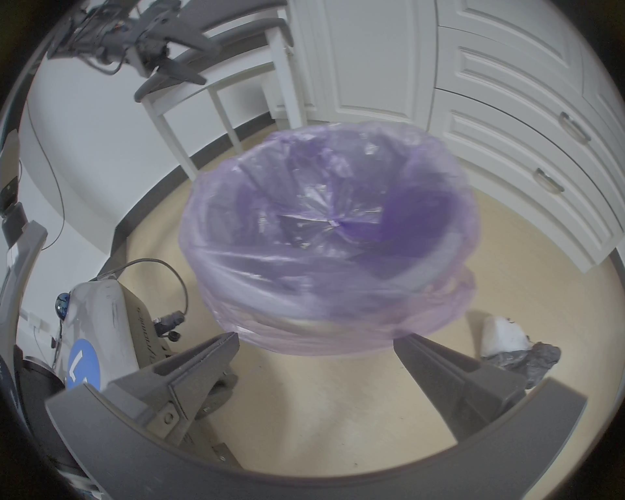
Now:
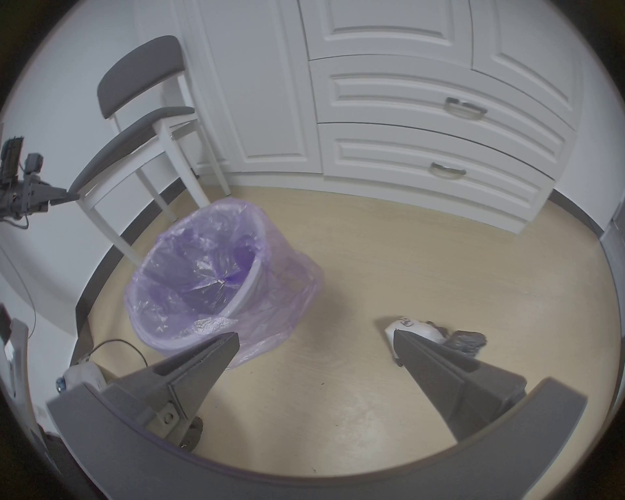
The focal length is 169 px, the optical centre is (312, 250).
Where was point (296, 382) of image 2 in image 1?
[371, 359]
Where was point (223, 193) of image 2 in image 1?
hidden
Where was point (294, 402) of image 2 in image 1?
[362, 383]
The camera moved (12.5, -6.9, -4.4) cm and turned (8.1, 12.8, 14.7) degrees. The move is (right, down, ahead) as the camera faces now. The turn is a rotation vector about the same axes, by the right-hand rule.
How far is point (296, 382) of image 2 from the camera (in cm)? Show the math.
Match in image 1: (371, 359)
Lens distortion: too large to triangulate
Depth by eye ≈ 28.4 cm
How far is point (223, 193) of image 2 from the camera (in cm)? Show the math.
Match in image 1: hidden, so can't triangulate
Depth by eye ≈ 78.9 cm
